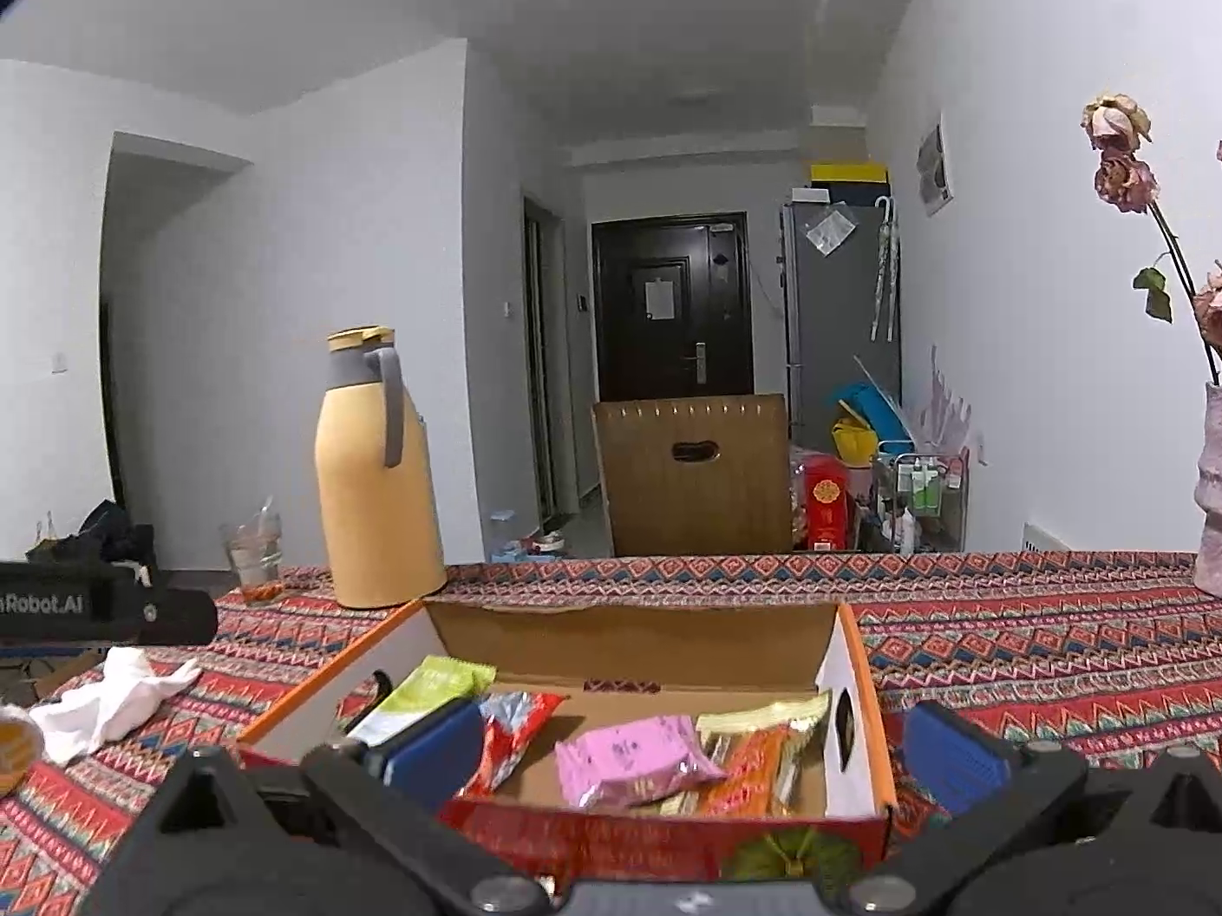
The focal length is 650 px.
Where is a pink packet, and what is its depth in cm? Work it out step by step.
Pixel: (638, 762)
Edge pixels: (559, 779), (701, 748)
Span in the image = √((701 − 559)² + (779 − 748)²) = 145 px
Actual span ≈ 8.5 cm
Depth = focal length × actual span ÷ span in the image = 650 × 8.5 ÷ 145 = 38.1 cm
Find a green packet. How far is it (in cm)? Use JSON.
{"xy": [441, 679], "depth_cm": 39.0}
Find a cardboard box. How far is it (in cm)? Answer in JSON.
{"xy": [624, 664], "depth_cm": 47.4}
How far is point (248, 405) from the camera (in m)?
2.80
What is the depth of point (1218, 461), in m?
0.53
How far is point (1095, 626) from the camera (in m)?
0.52
